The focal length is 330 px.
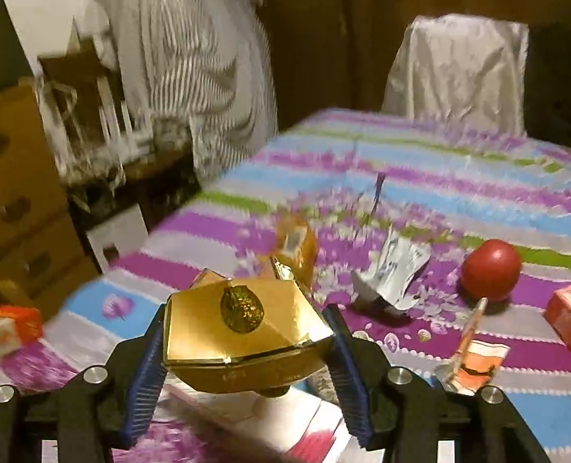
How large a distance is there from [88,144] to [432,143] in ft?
4.196

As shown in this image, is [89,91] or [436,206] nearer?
[436,206]

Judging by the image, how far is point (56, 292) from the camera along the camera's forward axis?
83.9 centimetres

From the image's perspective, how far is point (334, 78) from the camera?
235.6cm

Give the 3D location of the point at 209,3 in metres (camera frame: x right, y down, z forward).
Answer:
(-0.376, -1.236, 1.449)

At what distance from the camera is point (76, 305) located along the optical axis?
1.110 ft

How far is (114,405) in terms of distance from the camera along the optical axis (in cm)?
6.1

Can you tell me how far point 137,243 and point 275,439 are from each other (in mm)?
1072

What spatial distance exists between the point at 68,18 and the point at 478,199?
1680mm

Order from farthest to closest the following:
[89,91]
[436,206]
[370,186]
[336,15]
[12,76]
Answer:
[336,15], [89,91], [12,76], [370,186], [436,206]

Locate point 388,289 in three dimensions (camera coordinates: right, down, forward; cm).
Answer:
(10.2, 5.6, 31.4)

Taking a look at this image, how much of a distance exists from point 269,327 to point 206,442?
0.179 meters

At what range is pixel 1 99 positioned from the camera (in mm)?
585

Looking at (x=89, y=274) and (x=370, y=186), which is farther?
(x=89, y=274)

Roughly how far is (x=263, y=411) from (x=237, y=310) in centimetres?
14.3

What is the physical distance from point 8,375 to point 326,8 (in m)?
2.694

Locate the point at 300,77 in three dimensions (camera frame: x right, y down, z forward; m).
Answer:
(0.144, -1.214, 2.422)

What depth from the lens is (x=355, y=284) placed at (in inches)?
12.83

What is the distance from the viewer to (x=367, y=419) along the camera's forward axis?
6.4cm

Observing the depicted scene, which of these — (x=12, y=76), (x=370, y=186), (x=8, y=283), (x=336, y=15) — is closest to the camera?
(x=8, y=283)

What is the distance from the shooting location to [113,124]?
1.270 m

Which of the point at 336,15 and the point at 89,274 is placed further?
the point at 336,15

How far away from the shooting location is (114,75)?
126.3 centimetres
